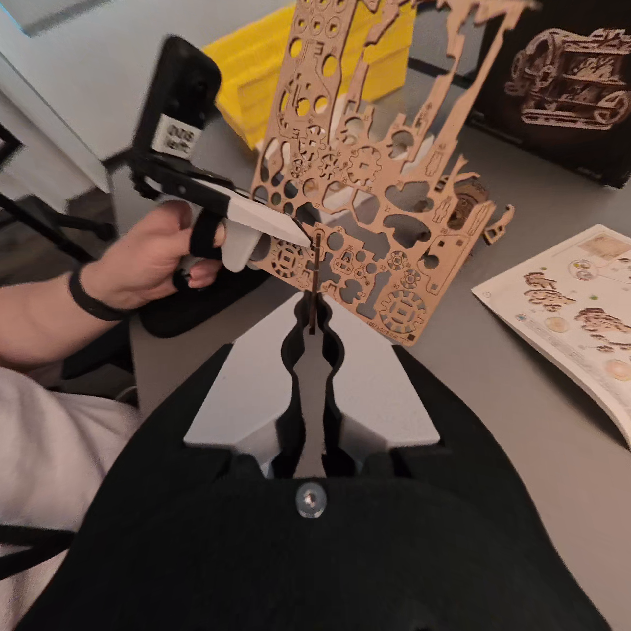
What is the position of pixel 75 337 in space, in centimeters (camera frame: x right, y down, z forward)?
(-27.1, 2.5, 29.9)

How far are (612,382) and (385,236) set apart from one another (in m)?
0.190

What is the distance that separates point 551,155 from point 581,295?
18.5cm

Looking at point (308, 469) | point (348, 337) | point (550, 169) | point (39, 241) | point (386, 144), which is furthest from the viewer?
point (39, 241)

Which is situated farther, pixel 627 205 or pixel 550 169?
pixel 550 169

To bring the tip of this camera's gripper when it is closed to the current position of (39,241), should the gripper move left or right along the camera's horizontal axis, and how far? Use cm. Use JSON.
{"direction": "left", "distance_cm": 195.0}

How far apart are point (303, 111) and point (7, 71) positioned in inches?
106.15

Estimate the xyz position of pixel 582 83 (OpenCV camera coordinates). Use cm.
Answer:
(24.5, -21.3, 24.3)

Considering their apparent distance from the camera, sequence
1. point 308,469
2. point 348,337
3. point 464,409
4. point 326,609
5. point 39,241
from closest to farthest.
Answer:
point 326,609 → point 464,409 → point 348,337 → point 308,469 → point 39,241

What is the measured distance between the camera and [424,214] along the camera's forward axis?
0.165m

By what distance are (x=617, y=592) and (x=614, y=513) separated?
0.039m

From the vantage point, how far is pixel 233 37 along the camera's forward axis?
0.447 meters

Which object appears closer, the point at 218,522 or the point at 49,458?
the point at 218,522

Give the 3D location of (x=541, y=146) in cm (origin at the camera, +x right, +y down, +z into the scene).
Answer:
(25.5, -19.1, 29.9)

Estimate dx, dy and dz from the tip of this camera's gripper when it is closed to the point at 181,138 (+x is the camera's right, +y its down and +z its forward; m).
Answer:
(-0.117, -0.143, 0.080)

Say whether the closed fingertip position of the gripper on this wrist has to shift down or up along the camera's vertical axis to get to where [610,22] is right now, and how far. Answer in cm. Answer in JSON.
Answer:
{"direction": "up", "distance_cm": 21.9}

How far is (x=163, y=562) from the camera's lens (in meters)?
0.043

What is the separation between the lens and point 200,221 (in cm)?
20.7

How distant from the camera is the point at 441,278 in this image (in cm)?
17.0

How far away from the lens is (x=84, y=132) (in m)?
2.020

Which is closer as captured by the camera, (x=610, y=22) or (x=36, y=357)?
(x=610, y=22)

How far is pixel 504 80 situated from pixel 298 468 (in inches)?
17.79

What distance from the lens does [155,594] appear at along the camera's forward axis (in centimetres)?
4.0

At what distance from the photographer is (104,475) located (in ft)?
0.808

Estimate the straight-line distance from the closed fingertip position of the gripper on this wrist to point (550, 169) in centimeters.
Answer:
33.7

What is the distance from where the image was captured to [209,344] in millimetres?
284

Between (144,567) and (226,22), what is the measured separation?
9.874ft
